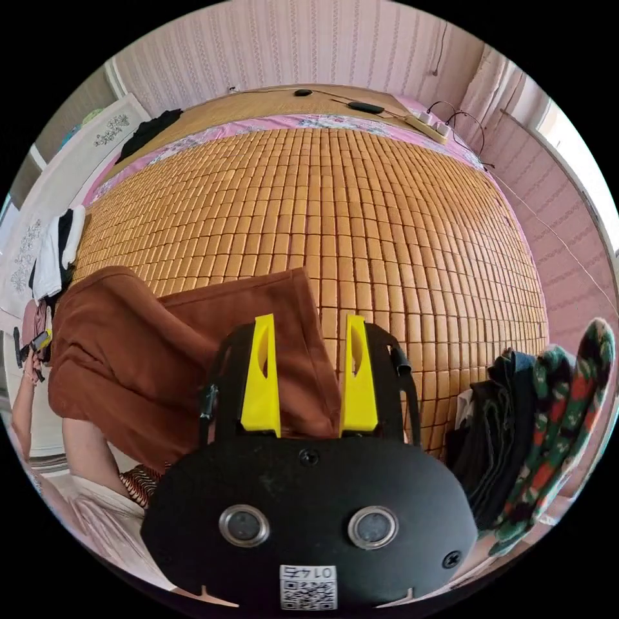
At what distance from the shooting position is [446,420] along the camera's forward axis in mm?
201

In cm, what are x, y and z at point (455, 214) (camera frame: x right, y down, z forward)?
(32.0, -23.0, 28.7)

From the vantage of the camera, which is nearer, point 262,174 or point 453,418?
point 453,418

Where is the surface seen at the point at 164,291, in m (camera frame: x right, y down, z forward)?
(-0.257, -0.046, 0.252)

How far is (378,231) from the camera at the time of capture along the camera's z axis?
27.3 cm

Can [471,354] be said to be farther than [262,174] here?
No

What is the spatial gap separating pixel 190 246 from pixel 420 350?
41.4 cm

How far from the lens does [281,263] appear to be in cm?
25.7

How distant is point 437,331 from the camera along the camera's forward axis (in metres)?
0.230

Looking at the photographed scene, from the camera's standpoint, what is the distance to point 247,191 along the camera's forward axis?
296mm

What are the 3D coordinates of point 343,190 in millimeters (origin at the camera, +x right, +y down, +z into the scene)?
(61, -241, 292)

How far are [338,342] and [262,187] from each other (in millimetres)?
325

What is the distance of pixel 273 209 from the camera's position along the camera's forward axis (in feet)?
0.927

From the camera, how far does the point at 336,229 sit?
0.272 meters

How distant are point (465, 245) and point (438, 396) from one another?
0.294 meters

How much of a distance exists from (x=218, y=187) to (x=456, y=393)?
592mm

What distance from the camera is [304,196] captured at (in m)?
0.289

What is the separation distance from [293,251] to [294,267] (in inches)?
1.12

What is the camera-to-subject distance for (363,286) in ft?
0.811

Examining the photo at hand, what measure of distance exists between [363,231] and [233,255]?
213 millimetres

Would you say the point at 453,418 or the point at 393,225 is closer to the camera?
the point at 453,418
